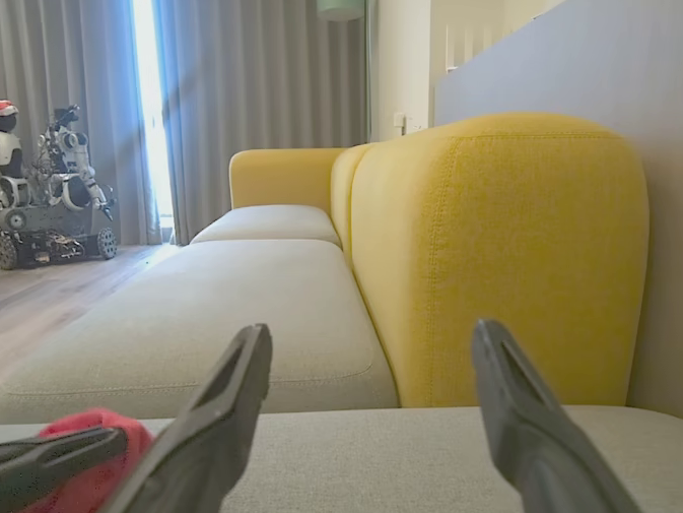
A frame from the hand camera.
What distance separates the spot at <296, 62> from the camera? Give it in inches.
145.5 in
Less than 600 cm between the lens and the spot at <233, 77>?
yes
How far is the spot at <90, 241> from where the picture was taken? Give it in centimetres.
325.4 cm
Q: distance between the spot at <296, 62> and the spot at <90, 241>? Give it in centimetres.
186.0 cm
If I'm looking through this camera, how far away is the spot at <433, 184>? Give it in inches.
24.4 in
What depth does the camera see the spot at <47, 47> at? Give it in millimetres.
3567 mm
